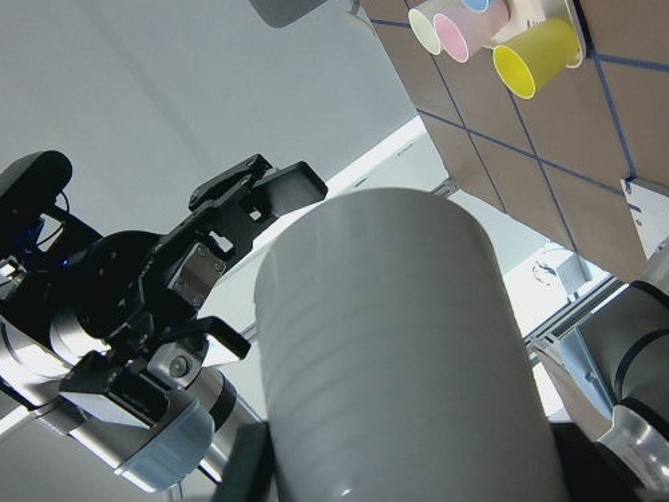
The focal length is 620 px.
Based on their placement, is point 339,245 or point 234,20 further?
point 234,20

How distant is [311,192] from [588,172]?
743mm

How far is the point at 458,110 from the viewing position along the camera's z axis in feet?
4.121

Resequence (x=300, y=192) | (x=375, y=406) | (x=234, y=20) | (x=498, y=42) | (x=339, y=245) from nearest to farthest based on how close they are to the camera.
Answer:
(x=375, y=406)
(x=339, y=245)
(x=300, y=192)
(x=498, y=42)
(x=234, y=20)

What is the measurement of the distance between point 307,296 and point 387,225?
0.96 inches

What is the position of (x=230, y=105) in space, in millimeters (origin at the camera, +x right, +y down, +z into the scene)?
(-411, -580, 2475)

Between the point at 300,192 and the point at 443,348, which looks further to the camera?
the point at 300,192

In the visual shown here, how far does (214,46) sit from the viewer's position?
93.28 inches

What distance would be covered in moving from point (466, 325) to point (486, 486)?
0.033 metres

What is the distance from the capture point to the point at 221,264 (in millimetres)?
326

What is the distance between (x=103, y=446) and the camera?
0.462 meters

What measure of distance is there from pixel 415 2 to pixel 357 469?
1090mm

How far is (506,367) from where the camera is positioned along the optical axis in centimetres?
12.9

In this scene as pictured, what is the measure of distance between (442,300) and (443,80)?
3.788ft

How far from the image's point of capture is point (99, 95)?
7.628 feet

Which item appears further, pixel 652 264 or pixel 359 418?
pixel 652 264

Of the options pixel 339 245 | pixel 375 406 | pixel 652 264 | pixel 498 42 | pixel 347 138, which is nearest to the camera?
pixel 375 406

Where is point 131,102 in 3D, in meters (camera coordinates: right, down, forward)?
(-0.763, -0.561, 2.365)

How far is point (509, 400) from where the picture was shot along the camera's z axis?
0.123 meters

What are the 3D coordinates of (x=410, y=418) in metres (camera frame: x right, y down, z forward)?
(0.014, 0.031, 0.116)

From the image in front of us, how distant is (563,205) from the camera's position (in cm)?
110.1

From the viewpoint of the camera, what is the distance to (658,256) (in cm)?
80.5

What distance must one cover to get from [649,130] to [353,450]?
757 millimetres
